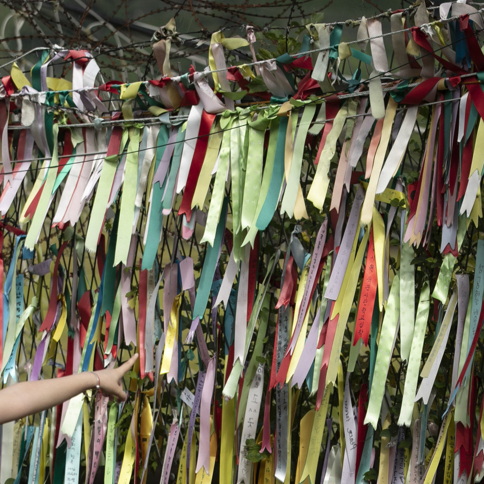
Prompt: Say how far the green ribbon at [384, 353] is from the teal ribbon at [155, 206].
Response: 0.81 m.

Prompt: what depth is the red ribbon at [366, 296] at
Response: 2.47 m.

Prompt: Give me the range from the camera to the green ribbon at [384, 353].
Response: 2.46 m.

Prompt: Estimate depth: pixel [258, 183].
Response: 2.57 m.

Prompt: please estimate depth for the teal ribbon at [155, 206]
Response: 2.67 m.

Prompt: Report the depth value at pixel [85, 319].
Response: 2.93 m.

Prompt: What's the spatial distance between the red ribbon at [366, 296] and pixel [159, 171]?
Response: 0.74 m.

Prompt: From the camera, how far is pixel [159, 171]?
Response: 2.68 m.

